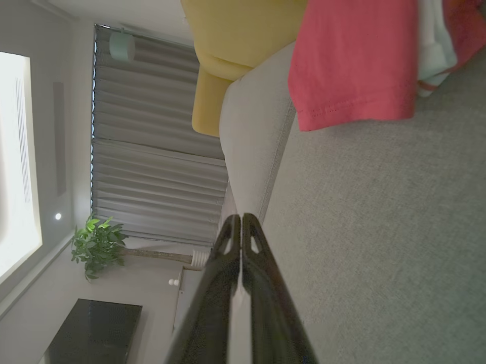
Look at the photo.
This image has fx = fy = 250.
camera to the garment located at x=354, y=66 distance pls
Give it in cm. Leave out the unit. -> 17
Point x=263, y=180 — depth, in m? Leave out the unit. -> 0.63
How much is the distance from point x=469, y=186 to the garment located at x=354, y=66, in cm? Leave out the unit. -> 10
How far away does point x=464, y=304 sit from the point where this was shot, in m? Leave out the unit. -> 0.11
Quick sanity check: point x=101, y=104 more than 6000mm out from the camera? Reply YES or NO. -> NO
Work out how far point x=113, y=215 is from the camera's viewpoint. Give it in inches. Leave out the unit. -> 157
